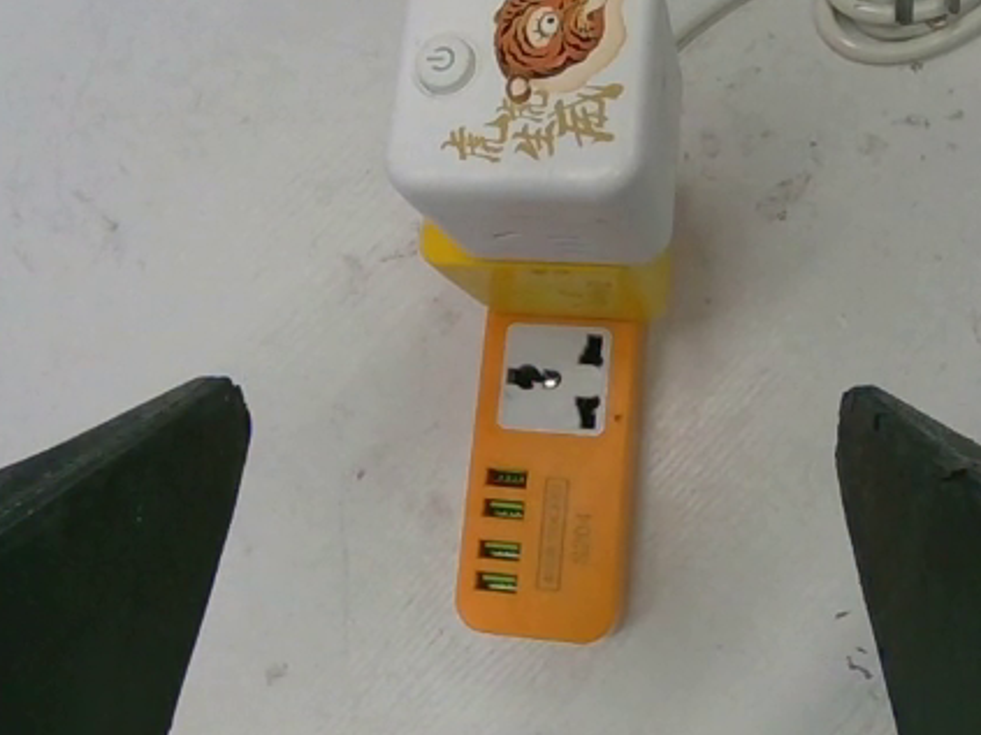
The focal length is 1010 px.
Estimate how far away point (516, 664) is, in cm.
32.5
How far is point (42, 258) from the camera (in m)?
0.396
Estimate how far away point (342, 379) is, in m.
0.360
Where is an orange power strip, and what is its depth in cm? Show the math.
Pixel: (553, 460)
Opposite edges: (472, 470), (632, 484)
Size in the image = sqrt((632 - 472)**2 + (484 - 470)**2) = 161 px
Actual size ~ 5.0 cm
Distance from the camera = focal length * actual size / size in the image = 1010 * 5.0 / 161 = 31.4 cm
